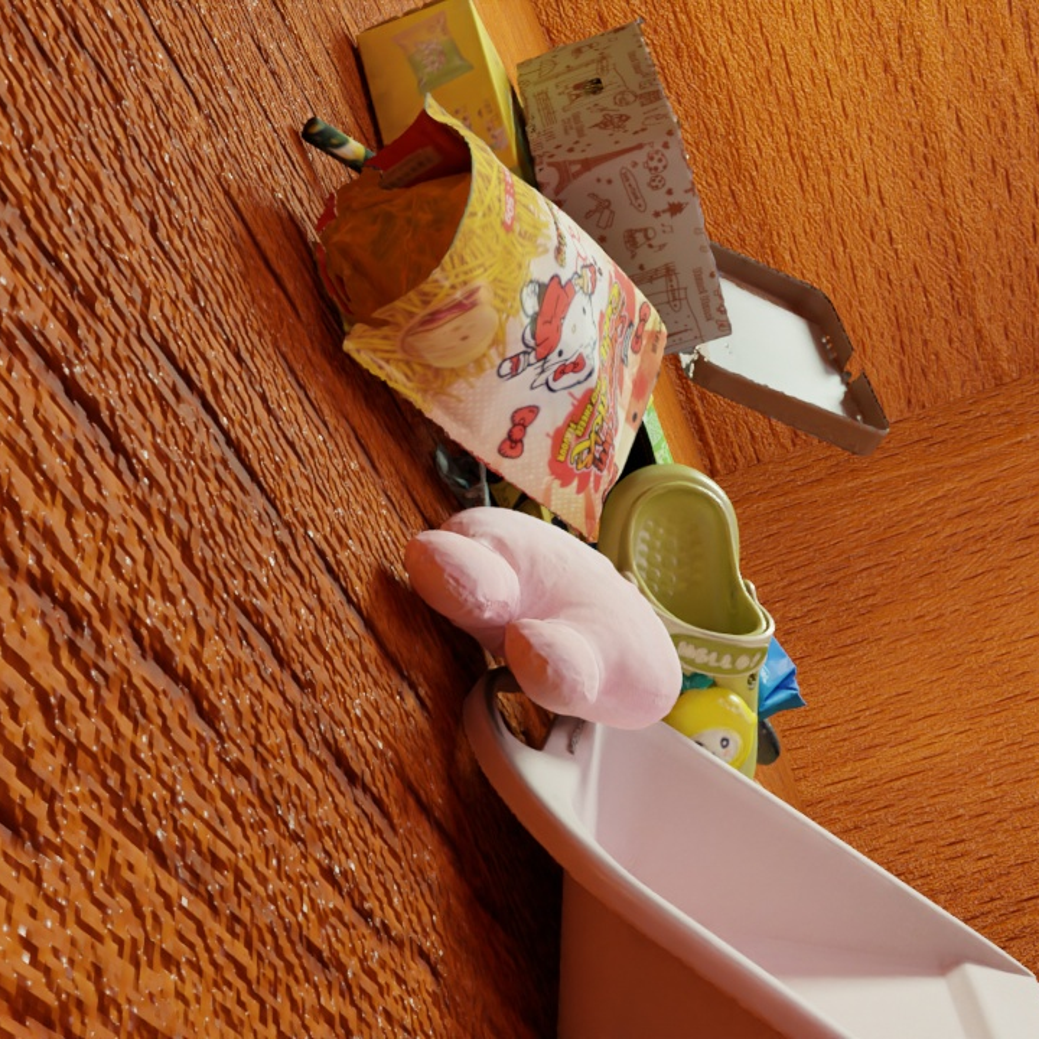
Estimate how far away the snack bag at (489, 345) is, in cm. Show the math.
Opposite edges: (342, 184), (636, 439)
Real span ≈ 16.8 cm
Span in the image = √((636 - 342)² + (439 - 184)²) = 389 px
Focal length ≈ 1320 px
Depth = focal length · real span / span in the image = 1320 · 16.8 / 389 = 57.0 cm
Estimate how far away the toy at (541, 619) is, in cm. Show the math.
Opposite edges: (448, 518), (664, 717)
Real span ≈ 11.6 cm
Span in the image = √((664 - 448)² + (717 - 518)²) = 294 px
Depth = focal length · real span / span in the image = 1320 · 11.6 / 294 = 52.1 cm
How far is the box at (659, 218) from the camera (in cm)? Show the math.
Opposite edges: (573, 41), (855, 453)
Real span ≈ 29.3 cm
Span in the image = √((855 - 573)² + (453 - 41)²) = 499 px
Depth = focal length · real span / span in the image = 1320 · 29.3 / 499 = 77.5 cm
